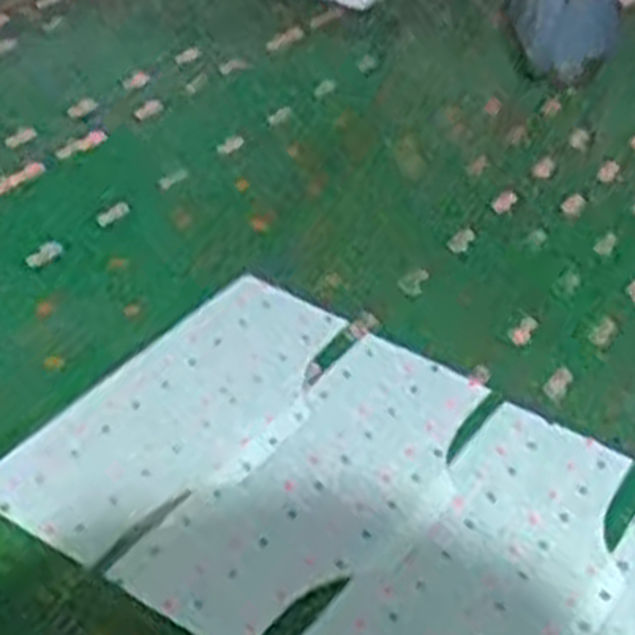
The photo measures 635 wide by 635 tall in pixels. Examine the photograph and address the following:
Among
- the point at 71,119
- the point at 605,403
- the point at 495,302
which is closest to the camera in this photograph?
the point at 605,403

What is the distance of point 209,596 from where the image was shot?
72.7cm

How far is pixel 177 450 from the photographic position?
0.82m

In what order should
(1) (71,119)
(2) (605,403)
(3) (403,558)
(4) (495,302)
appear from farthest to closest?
(1) (71,119)
(4) (495,302)
(2) (605,403)
(3) (403,558)

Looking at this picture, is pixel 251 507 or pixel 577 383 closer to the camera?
pixel 251 507

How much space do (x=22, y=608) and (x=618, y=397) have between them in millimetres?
429

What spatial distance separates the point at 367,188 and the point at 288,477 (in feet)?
1.13

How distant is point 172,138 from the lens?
1170 mm

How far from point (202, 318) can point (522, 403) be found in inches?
9.96

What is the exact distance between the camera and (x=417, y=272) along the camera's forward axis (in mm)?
981

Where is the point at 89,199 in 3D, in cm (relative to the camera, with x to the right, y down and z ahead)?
(-19.9, -10.4, 106.7)

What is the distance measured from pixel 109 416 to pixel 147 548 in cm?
12.3

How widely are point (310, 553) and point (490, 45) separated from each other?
2.441 ft

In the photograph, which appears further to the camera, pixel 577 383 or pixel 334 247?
pixel 334 247

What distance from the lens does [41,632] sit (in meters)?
0.71

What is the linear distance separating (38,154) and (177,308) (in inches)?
10.50

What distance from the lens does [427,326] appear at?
0.93 m

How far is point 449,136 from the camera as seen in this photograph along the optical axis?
3.840ft

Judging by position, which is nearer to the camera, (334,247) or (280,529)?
(280,529)

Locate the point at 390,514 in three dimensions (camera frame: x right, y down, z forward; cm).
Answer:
(4.8, 12.6, 78.2)

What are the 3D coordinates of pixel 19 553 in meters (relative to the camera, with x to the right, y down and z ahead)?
(-0.177, 0.140, 0.750)

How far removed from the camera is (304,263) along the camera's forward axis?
3.232ft

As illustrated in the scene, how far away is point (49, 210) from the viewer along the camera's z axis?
3.452 feet
